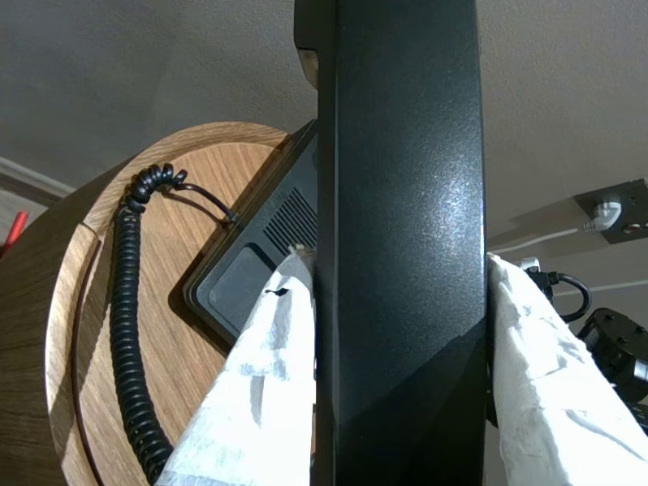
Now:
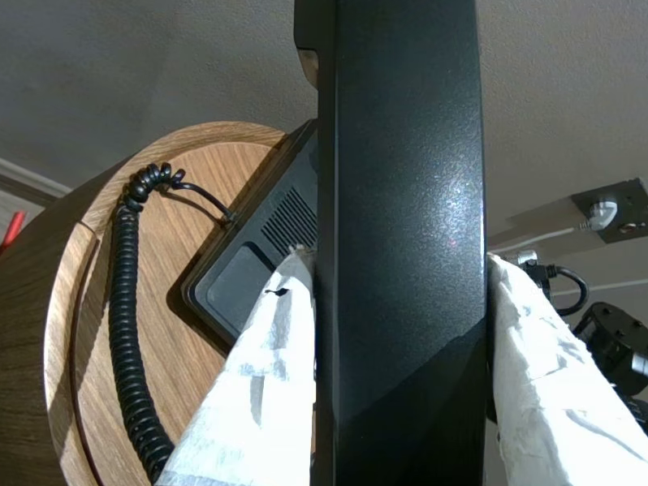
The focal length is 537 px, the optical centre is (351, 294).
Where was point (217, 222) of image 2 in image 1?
[219, 223]
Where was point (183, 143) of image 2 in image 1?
[185, 143]
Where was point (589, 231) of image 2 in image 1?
[593, 232]
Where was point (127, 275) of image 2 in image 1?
[129, 277]
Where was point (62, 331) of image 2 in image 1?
[63, 332]
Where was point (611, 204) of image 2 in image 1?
[615, 205]
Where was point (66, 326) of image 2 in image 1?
[68, 328]
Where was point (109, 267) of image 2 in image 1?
[111, 268]
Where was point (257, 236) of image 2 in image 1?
[259, 237]
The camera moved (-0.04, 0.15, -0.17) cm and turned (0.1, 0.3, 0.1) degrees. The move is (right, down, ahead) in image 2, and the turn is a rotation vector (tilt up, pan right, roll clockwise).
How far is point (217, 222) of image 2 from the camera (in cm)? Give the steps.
Match in image 1: (219, 223)
Lens distortion: small
Corrected for the turn = (219, 223) rotated by (-0.1, -0.3, -0.1) degrees = (216, 224)
Shift in y = 224 - 222 = 2 px, too small to triangulate
Depth ≈ 40.4 cm
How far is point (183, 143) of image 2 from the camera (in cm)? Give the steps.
Match in image 1: (185, 143)
Lens distortion: small
Corrected for the turn = (185, 143) rotated by (-0.1, -0.3, -0.1) degrees = (182, 144)
Shift in x = 182 - 183 = -1 px, too small to triangulate
Depth ≈ 40.4 cm
